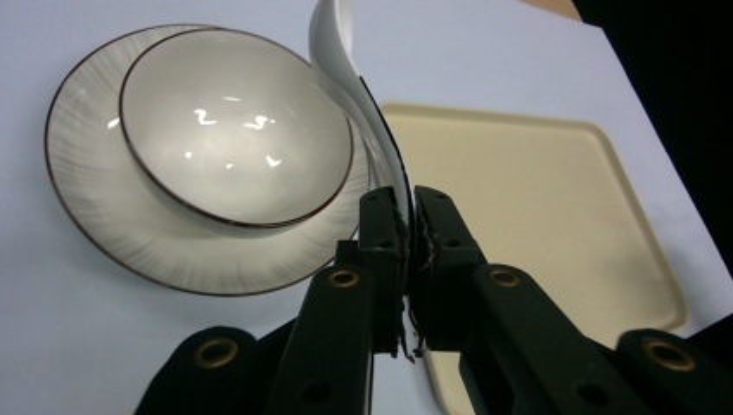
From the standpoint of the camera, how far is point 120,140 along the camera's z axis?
0.209 meters

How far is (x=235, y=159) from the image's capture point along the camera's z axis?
0.239 metres

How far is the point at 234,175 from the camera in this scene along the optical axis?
0.778 feet

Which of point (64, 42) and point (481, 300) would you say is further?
point (64, 42)

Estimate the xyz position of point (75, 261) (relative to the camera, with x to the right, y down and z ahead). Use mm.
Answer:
(-150, 28, 191)

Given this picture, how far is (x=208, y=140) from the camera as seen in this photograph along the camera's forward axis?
23.0 cm

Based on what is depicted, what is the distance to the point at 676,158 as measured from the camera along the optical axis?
0.683 m

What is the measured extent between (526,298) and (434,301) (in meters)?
0.021

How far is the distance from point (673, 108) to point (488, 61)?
0.527 metres

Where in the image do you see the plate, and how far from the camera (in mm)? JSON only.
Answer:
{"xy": [104, 215], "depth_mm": 188}

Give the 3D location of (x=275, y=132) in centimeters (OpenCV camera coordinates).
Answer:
(-5.9, -4.9, 24.3)

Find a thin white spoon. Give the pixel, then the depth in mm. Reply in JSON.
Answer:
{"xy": [363, 104], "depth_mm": 102}

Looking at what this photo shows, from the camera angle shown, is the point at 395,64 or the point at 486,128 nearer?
the point at 395,64

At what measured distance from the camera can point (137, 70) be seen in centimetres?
17.1

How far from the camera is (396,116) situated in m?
0.339

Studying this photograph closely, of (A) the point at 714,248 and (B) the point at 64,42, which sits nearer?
(B) the point at 64,42

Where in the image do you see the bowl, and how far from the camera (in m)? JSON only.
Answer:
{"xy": [229, 121], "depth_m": 0.234}

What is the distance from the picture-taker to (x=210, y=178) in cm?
23.0

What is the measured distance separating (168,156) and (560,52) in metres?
0.571
